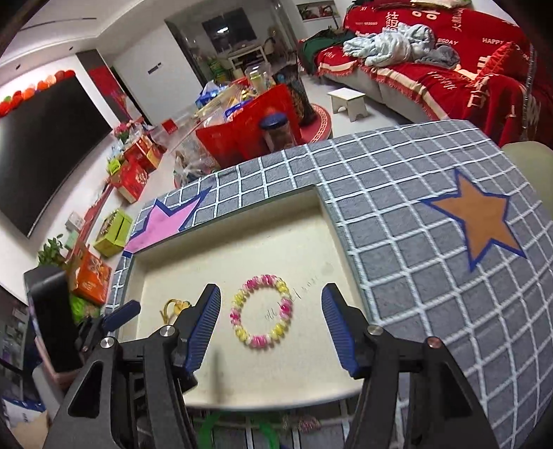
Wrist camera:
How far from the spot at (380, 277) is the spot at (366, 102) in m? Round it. About 1.8m apart.
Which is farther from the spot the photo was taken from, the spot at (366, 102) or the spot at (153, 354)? That would be the spot at (366, 102).
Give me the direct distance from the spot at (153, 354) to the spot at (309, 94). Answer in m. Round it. Roughly 2.6m in a straight line.
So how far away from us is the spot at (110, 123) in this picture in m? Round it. 2.1m from the camera.
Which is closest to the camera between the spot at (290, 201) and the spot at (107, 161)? It looks like the spot at (290, 201) is nearer.
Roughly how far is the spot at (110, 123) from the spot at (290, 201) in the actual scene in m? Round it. It's about 3.3m.
